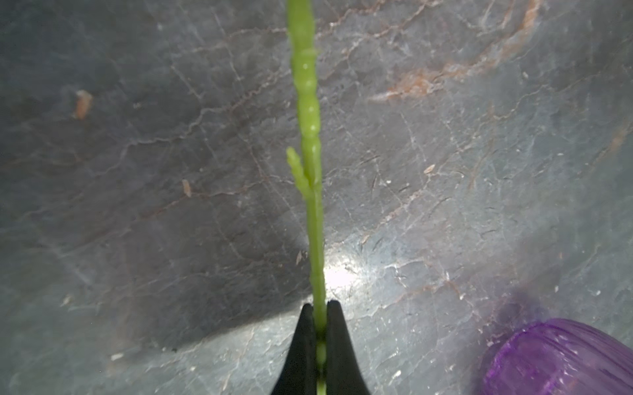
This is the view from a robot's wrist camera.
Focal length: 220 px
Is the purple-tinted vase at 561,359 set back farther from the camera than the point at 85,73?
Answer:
yep
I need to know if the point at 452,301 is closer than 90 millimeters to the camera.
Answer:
nope
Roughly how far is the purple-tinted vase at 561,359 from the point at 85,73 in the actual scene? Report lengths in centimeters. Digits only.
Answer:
26.6
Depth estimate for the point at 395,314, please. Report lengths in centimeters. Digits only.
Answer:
12.3
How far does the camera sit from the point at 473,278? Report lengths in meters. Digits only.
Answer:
0.135
